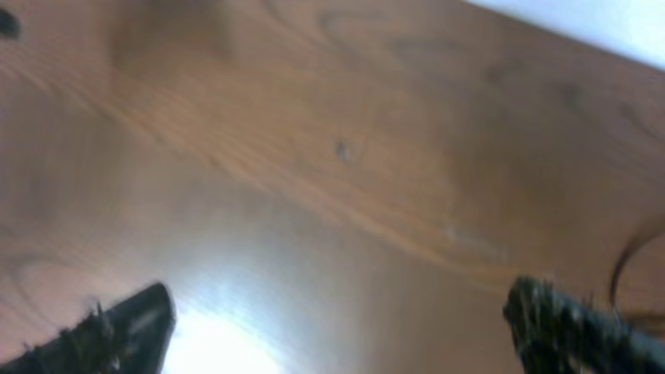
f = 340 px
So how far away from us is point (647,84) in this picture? Looks like 425 mm.
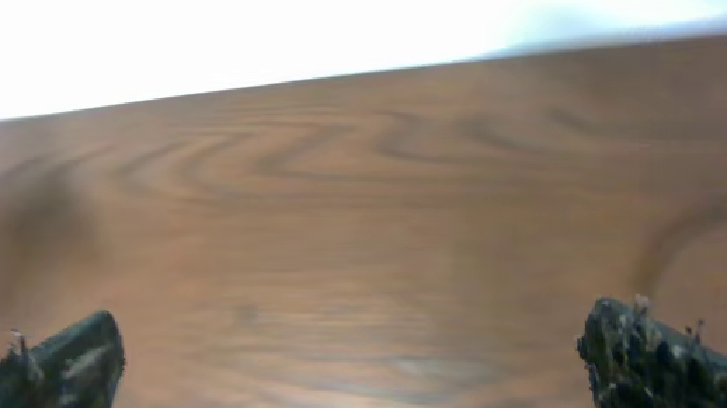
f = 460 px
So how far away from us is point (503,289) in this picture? Looks like 410 mm.
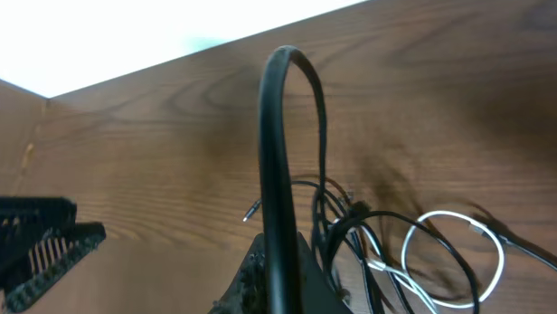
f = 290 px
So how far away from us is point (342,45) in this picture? Looks like 409 mm.
